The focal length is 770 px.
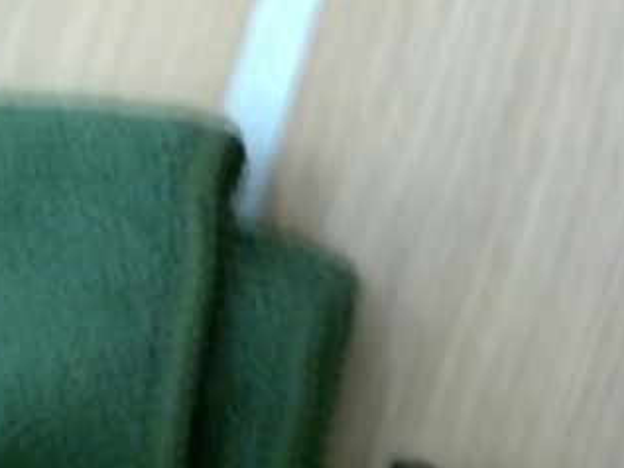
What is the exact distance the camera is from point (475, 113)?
135 millimetres

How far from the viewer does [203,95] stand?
14.8 cm

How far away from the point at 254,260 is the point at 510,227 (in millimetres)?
43

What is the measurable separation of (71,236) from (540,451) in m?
0.086

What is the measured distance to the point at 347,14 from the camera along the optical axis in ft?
0.475

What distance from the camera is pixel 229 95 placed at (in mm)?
147

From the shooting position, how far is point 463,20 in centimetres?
14.0

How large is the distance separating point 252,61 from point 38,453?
3.19 inches

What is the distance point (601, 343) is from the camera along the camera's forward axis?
12.3 cm

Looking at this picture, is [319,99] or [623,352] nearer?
[623,352]

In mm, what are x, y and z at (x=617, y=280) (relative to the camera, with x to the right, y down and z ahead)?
(48, 8, 124)

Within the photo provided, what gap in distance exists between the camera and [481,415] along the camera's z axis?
124mm

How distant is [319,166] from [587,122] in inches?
1.79

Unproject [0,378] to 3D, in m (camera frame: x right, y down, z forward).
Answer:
(-0.054, 0.025, 0.128)

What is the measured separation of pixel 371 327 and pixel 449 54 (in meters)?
0.050

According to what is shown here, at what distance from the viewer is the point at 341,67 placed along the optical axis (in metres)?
0.143

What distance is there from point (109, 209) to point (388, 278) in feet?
0.163

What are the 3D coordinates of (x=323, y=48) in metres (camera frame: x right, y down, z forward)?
(0.002, -0.034, 0.144)

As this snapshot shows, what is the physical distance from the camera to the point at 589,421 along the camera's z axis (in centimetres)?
12.0
